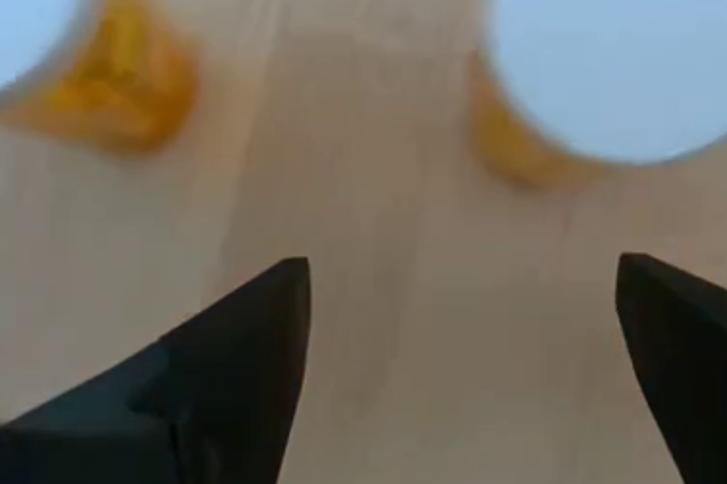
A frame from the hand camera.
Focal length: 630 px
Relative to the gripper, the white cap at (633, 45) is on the right.
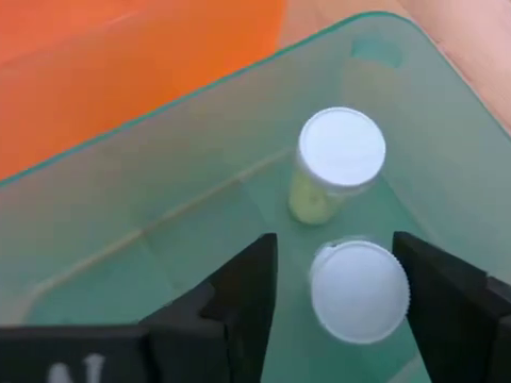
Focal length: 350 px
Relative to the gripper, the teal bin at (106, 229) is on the left.
